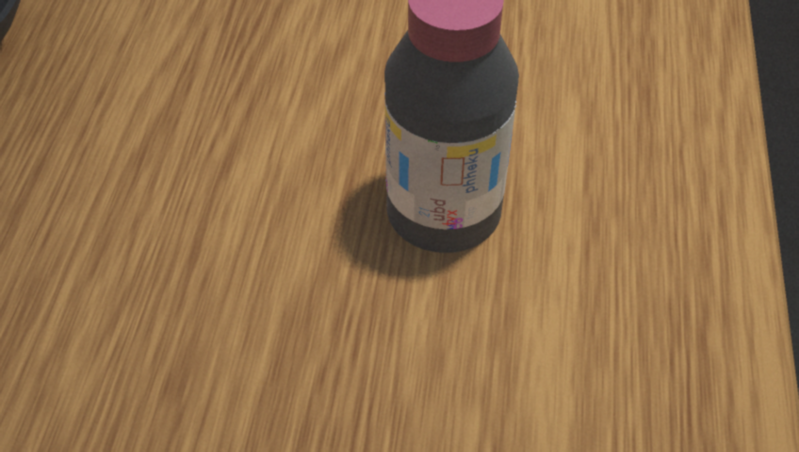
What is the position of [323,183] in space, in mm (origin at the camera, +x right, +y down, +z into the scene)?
(-31, -17, 398)

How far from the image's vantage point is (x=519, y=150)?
40.9cm

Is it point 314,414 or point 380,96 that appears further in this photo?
point 380,96

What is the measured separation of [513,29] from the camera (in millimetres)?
456

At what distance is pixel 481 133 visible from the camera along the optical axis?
1.073 ft

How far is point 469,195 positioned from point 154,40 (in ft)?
0.609

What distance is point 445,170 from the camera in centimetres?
33.9

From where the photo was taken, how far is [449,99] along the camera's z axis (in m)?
0.316

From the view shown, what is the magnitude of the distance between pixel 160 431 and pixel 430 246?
0.119m

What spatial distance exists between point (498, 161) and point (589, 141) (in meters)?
0.080

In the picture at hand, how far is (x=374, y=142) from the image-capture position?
41.2 centimetres

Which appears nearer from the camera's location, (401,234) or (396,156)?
(396,156)

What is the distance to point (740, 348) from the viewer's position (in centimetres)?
35.0

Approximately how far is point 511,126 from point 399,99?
4.3 centimetres

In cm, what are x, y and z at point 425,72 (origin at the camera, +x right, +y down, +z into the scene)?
(0.8, -4.9, 31.5)

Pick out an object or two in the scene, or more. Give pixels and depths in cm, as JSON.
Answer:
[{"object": "bottle", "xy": [448, 123], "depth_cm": 32.0}]

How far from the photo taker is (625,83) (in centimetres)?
43.4

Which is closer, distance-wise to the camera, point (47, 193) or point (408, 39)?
point (408, 39)
